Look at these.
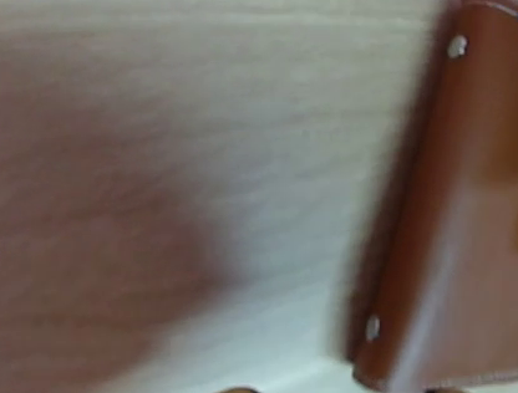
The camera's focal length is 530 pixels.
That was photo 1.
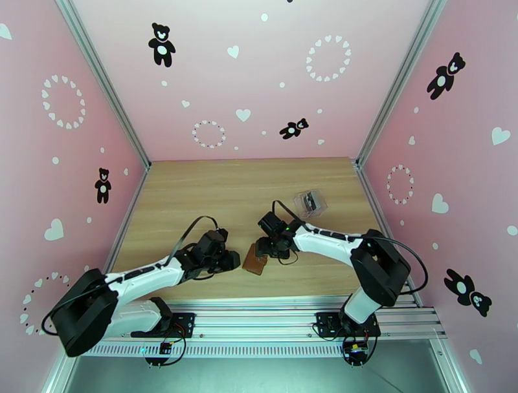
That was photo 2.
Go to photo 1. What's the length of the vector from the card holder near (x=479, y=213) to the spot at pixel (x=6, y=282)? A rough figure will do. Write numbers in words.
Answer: four inches
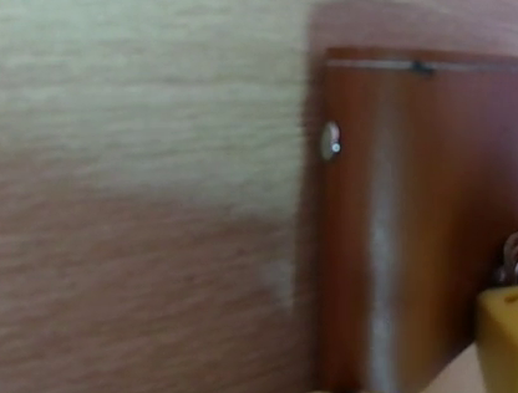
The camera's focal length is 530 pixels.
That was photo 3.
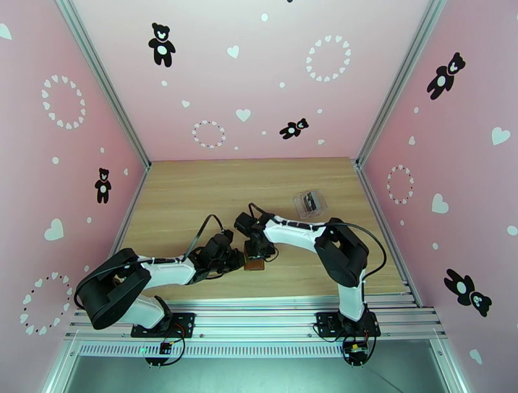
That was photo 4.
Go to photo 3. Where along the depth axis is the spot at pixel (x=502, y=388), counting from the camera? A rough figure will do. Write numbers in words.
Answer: three inches
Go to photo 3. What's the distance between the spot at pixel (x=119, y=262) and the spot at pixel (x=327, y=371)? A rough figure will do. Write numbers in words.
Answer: two inches
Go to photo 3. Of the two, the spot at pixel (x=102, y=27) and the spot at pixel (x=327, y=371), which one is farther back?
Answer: the spot at pixel (x=327, y=371)
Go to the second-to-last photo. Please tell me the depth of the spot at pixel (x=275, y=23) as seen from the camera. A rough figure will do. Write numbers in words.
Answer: three inches
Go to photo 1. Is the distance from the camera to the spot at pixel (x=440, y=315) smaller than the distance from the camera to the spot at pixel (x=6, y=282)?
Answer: no
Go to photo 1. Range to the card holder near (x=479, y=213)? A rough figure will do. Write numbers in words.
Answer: five inches
